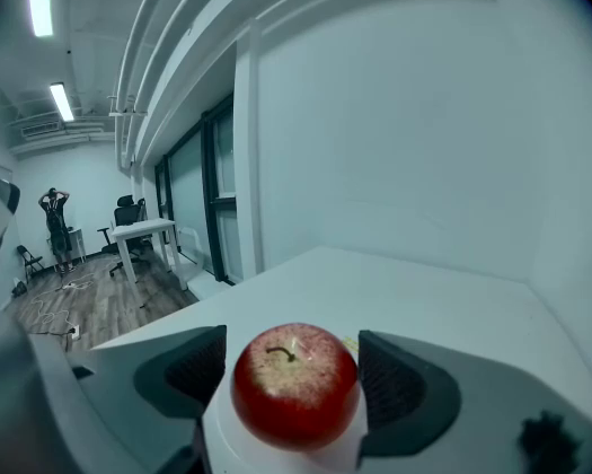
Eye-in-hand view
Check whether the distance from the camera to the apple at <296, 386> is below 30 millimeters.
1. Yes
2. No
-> 2.
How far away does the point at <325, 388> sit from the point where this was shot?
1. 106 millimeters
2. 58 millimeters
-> 2.
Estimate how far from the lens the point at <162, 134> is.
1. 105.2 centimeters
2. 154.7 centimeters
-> 2.
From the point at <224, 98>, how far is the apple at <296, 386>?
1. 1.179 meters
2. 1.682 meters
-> 2.
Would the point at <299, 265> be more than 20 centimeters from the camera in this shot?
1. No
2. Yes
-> 2.
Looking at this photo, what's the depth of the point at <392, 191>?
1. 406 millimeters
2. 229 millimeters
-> 1.
